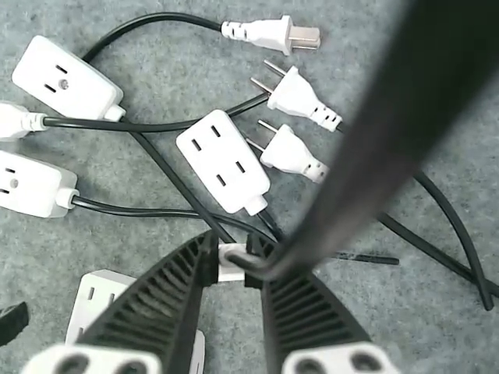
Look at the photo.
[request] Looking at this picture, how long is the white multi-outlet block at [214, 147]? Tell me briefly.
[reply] I'd guess 5.7 cm.
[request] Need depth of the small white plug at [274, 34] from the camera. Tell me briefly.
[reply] Depth: 18.0 cm.
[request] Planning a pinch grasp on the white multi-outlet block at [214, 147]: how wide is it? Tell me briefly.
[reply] I'd say 3.0 cm.
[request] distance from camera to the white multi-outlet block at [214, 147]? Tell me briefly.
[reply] Around 17.9 cm.
